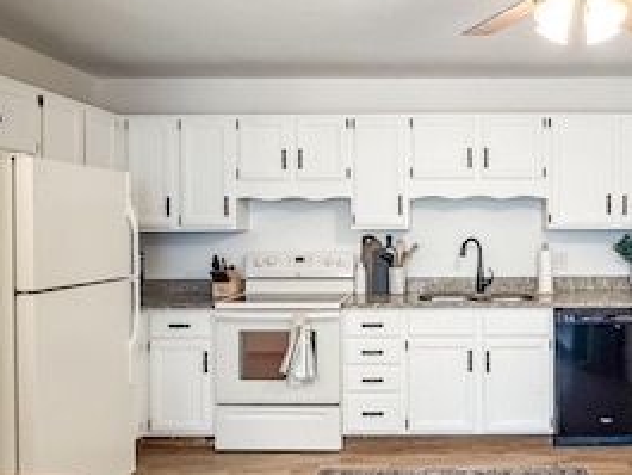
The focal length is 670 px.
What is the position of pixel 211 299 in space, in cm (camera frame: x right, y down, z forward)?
(-67, 43, 488)

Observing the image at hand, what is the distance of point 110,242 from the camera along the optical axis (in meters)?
3.68

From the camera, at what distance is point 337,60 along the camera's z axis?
436cm

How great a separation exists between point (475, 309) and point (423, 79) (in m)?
1.72

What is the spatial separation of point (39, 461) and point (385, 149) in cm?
264

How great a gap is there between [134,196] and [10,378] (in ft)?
6.29

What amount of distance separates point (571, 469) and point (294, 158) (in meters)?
2.65

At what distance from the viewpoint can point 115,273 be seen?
3.72 metres

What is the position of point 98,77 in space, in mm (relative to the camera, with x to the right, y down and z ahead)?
(-1453, -1130, 5116)

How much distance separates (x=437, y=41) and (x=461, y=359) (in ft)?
6.45

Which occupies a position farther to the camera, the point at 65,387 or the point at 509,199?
the point at 509,199

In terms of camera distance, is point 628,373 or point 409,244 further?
point 409,244

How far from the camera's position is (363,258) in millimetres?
4748

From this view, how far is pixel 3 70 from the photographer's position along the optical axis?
4.12m

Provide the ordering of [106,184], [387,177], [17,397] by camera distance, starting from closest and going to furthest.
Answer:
1. [17,397]
2. [106,184]
3. [387,177]

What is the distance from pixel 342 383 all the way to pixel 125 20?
241cm

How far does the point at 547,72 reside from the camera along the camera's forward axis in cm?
443

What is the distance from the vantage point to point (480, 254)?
4.65 metres

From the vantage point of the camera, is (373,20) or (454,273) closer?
(373,20)

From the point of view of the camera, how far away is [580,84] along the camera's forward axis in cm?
455

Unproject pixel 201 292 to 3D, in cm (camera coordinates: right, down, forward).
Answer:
(-76, 39, 507)

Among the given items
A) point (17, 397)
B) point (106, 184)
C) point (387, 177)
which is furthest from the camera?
point (387, 177)

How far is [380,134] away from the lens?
14.9ft
